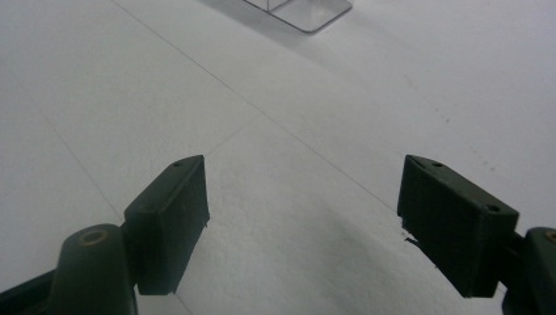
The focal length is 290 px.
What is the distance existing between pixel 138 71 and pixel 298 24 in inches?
4.73

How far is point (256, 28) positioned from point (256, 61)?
0.126 ft

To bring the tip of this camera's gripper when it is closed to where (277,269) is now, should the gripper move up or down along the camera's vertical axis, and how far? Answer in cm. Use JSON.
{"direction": "down", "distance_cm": 4.1}

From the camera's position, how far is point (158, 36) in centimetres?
21.2

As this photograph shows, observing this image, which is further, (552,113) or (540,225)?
(552,113)

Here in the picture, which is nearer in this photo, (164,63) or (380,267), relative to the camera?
(380,267)

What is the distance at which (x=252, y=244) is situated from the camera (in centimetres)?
12.7

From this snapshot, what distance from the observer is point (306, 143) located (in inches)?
6.19

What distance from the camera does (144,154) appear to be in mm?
154

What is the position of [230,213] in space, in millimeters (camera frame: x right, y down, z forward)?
(-22, 27, 135)

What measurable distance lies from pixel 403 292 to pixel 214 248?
81 millimetres

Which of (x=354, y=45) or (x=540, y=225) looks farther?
(x=354, y=45)

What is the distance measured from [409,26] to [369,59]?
55mm

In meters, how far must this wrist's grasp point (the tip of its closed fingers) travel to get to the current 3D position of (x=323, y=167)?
0.039

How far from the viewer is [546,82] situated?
182 mm

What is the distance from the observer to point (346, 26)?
21.6 centimetres

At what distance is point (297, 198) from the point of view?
0.139 m

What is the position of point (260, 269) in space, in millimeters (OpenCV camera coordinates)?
(-7, 48, 121)

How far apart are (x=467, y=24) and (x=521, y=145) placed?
4.56 inches

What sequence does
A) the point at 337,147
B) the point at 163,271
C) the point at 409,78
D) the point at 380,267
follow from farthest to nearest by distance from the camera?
the point at 409,78 > the point at 337,147 > the point at 380,267 > the point at 163,271

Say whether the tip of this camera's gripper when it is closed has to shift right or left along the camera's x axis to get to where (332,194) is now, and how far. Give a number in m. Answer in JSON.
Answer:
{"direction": "right", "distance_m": 0.018}

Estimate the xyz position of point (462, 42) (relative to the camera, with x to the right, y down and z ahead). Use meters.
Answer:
(0.135, -0.083, 0.206)

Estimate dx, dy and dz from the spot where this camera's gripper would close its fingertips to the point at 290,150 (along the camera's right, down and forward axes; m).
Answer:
(-0.002, -0.010, 0.042)

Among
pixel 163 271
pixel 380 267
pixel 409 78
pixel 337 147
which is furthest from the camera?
pixel 409 78

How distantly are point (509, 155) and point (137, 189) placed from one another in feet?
0.643

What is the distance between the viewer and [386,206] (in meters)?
0.136

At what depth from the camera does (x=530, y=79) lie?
0.184m
